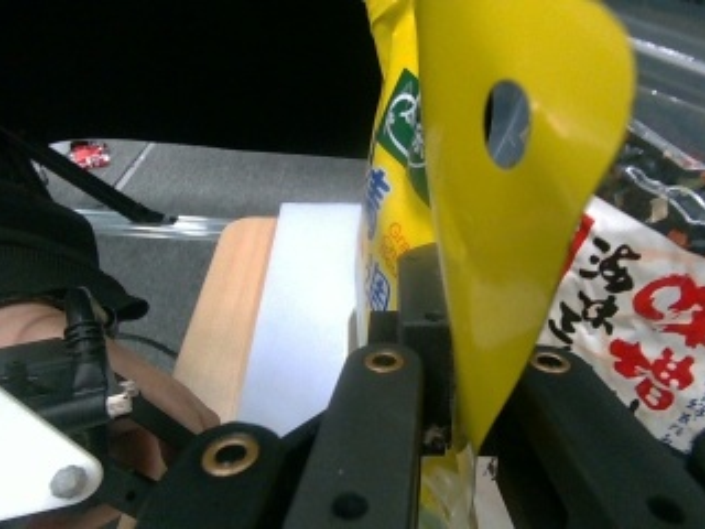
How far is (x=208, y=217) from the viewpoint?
143.5cm

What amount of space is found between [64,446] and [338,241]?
0.302 m

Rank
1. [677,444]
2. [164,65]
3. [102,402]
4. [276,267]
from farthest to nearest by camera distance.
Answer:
[164,65], [276,267], [677,444], [102,402]

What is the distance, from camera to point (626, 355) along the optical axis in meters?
0.158

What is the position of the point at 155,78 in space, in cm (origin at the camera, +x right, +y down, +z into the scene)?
(-48.3, -46.0, 121.9)

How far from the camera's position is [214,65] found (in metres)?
1.181

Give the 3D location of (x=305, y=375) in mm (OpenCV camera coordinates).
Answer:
(-30, 72, 313)

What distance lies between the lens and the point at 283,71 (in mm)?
1182

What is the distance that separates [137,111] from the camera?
129.9cm

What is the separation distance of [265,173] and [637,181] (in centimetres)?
152.7

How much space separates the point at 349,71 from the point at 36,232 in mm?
1011

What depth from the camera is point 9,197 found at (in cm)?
28.9

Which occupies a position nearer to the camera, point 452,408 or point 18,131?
point 452,408

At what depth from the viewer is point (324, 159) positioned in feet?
5.376

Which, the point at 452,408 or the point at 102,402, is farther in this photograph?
the point at 102,402

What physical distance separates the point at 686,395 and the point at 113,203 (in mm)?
1438

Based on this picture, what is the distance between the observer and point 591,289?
16.1cm

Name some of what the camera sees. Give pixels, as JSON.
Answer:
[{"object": "pouch", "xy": [499, 221]}]
